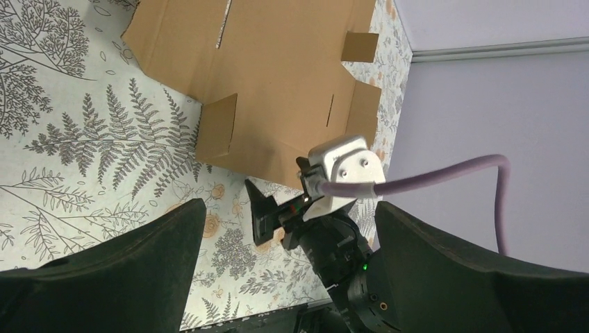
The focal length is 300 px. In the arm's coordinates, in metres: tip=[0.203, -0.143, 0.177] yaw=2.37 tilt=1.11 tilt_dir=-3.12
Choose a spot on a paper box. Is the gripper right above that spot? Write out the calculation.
Paper box: pixel (269, 80)
Where the gripper would land: (123, 170)
Gap right in the image ~ 0.186 m
Gap up in the image ~ 0.090 m
Image right, in the arm's axes = (cos(yaw), sin(yaw)) = (cos(2.37), sin(2.37)) = (-0.717, 0.697)
Image up, in the arm's axes = (-sin(yaw), cos(yaw)) = (-0.697, -0.717)
Move = gap right * image right + gap up * image up = 0.186 * (-0.717, 0.697) + 0.090 * (-0.697, -0.717) = (-0.196, 0.065) m
Target = tip + move = (0.203, -0.143) + (-0.196, 0.065) = (0.007, -0.078) m
Length of the move = sqrt((-0.196)**2 + 0.065**2) = 0.206 m
Lined up (within 0.02 m)? 0.206 >= 0.02, so no
